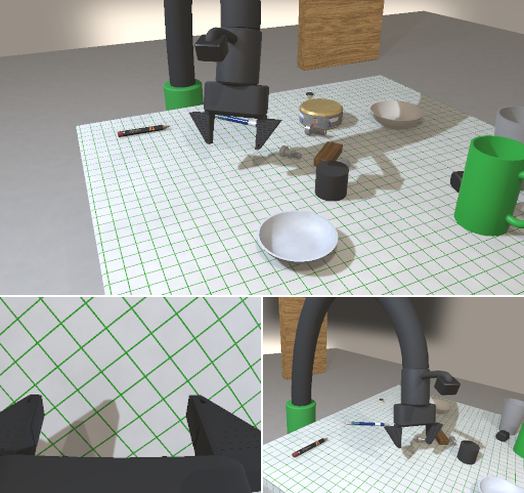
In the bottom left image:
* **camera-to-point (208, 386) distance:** 22.0 centimeters.
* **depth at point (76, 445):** 23.0 centimeters.
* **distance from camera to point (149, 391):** 21.9 centimeters.
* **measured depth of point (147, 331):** 20.6 centimeters.
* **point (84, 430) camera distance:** 22.7 centimeters.
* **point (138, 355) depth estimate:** 21.1 centimeters.
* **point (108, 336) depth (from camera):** 20.6 centimeters.
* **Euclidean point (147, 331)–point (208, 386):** 5.5 centimeters.
